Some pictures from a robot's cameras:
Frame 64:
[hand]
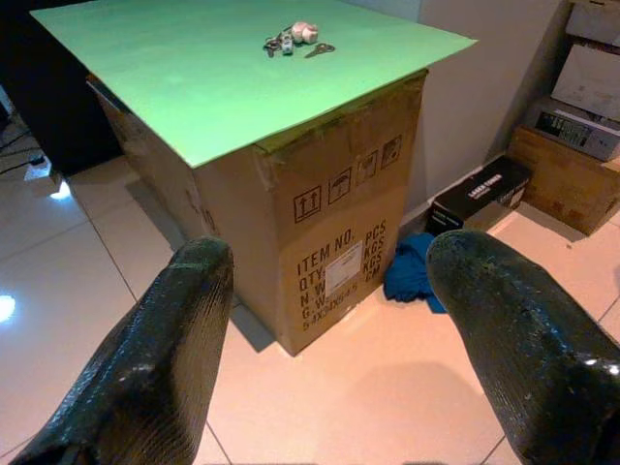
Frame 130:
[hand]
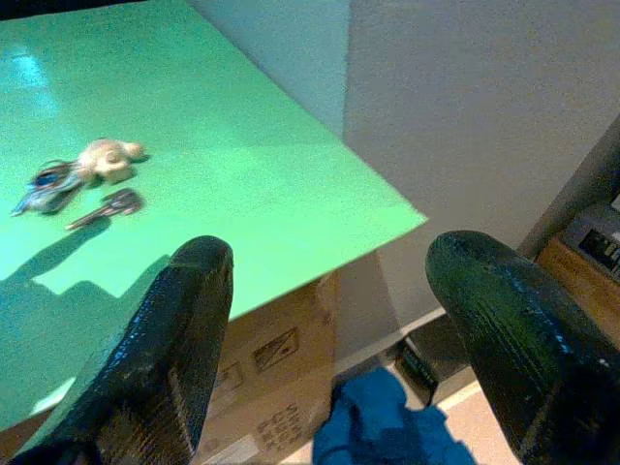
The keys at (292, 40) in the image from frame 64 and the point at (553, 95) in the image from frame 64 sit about 76.9 cm from each other.
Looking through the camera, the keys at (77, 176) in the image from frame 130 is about 28.5 cm away.
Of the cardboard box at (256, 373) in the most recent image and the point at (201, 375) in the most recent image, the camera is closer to the point at (201, 375) in the most recent image.
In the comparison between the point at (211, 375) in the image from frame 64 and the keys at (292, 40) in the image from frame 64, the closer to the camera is the point at (211, 375) in the image from frame 64.
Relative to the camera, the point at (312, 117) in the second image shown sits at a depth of 35.1 cm.
